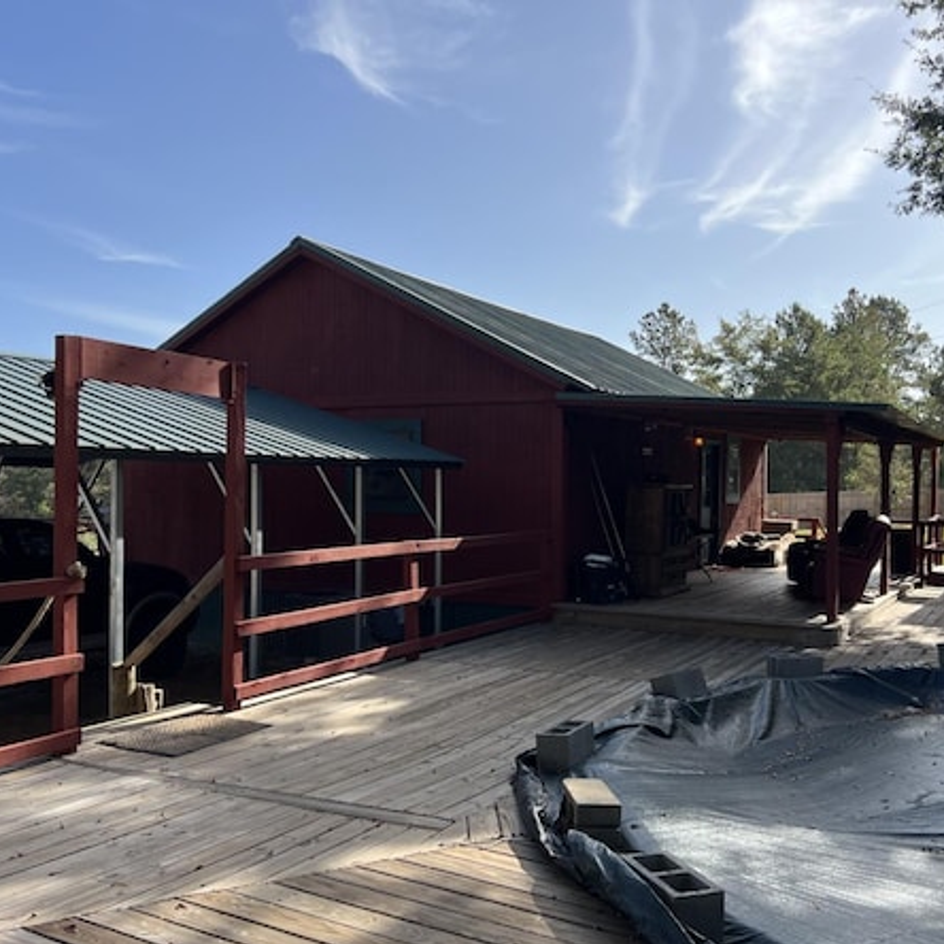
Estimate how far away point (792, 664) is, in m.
5.961
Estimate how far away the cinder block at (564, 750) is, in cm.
432.8
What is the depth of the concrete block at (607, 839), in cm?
333.8
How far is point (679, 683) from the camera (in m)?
5.627
